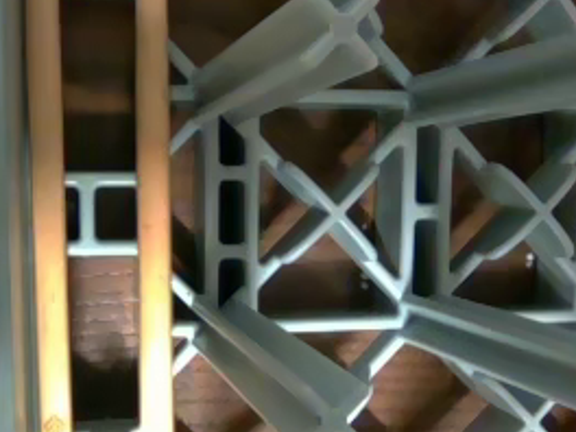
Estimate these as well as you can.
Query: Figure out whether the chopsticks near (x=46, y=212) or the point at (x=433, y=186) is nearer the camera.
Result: the chopsticks near (x=46, y=212)
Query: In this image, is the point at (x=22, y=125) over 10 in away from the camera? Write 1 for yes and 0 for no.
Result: 0
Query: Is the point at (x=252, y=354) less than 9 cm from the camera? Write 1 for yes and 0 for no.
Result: 0
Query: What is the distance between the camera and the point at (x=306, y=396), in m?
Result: around 0.100 m
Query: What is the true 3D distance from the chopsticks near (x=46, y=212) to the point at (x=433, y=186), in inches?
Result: around 3.7 in
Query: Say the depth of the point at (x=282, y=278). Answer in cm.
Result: around 18.0 cm
